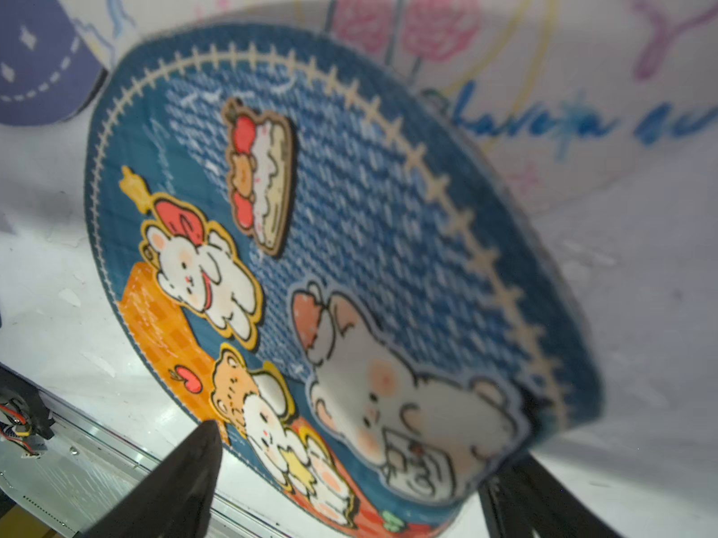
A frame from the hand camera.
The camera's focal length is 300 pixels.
**Question:** What is the depth value of the point at x=463, y=520? A rough figure will do. Spell it out.
**Answer:** five inches

**Question:** I wonder if the point at x=102, y=362 is further away from the camera than the point at x=167, y=150. (Y/N)
**Answer:** Y

**Question:** I'd like the distance from the camera to the point at x=195, y=455. A rough figure will do. Spell it out.
**Answer:** three inches

**Question:** For this image, determine the depth of the point at x=164, y=178. A rough figure will do. Spell it out.
**Answer:** three inches

**Question:** Find out if the point at x=628, y=320 is farther than 5.8 inches from the camera
(Y/N)
**Answer:** N

